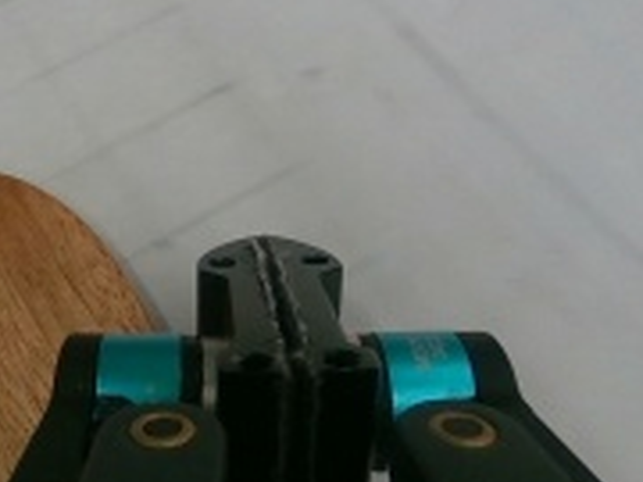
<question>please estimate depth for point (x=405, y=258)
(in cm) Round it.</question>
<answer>12 centimetres.</answer>
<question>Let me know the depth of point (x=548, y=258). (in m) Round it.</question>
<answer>0.12 metres.</answer>
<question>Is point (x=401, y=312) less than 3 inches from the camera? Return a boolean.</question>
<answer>False</answer>
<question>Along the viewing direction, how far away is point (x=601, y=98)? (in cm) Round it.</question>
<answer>13 centimetres.</answer>
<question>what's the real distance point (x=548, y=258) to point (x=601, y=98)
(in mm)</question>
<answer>31 millimetres.</answer>
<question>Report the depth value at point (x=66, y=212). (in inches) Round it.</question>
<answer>4 inches.</answer>
